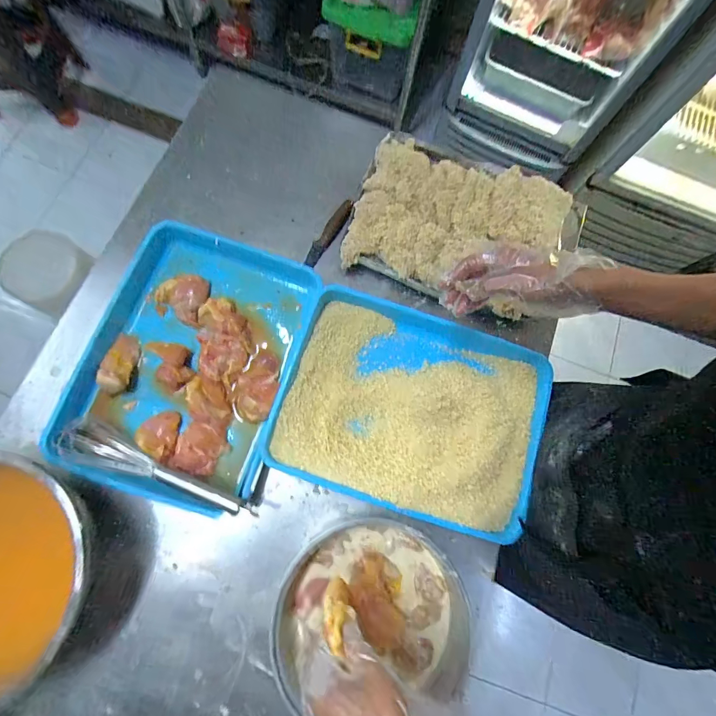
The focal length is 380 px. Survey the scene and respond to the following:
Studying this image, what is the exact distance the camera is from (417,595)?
0.50 meters

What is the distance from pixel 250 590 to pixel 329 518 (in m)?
0.15

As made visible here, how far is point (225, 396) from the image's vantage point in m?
0.61

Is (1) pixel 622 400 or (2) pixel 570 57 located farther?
(2) pixel 570 57

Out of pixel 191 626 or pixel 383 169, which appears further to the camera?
pixel 383 169

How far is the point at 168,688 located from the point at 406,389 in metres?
0.54

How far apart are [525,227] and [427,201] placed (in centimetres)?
18.1

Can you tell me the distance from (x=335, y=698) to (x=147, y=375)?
1.708 feet

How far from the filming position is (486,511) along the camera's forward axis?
0.56 meters

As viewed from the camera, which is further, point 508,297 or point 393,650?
point 393,650

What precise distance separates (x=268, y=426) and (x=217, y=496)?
4.60 inches

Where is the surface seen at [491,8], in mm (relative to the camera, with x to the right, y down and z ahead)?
(493, -1294, 1389)

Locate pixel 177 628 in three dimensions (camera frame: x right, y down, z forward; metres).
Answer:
(-0.264, 0.395, 0.549)

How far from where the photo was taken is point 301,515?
0.59 meters

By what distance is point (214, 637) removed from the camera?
542 millimetres

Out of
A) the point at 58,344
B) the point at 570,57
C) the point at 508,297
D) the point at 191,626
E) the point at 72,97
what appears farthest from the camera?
the point at 72,97

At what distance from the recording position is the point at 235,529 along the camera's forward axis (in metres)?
0.58

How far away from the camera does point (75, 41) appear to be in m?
1.70

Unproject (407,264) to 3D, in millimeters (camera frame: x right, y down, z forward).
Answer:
(87, -162, 651)

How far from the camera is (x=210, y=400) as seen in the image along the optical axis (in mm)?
593

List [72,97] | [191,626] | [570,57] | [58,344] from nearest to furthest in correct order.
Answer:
1. [191,626]
2. [58,344]
3. [570,57]
4. [72,97]

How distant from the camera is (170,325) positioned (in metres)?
0.65

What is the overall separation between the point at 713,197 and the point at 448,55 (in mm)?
1247
